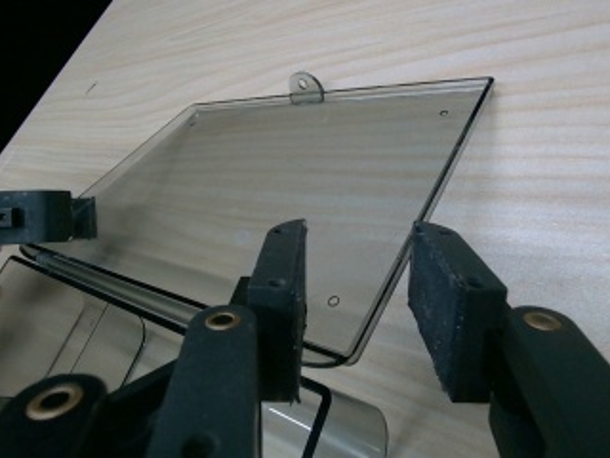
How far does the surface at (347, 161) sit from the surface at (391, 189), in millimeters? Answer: 28 mm
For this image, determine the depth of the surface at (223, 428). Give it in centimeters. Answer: 5 cm
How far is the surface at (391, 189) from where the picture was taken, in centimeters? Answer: 16 cm
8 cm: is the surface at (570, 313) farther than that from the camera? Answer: Yes
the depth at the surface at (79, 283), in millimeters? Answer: 151 mm
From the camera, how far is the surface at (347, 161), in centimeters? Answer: 18 cm
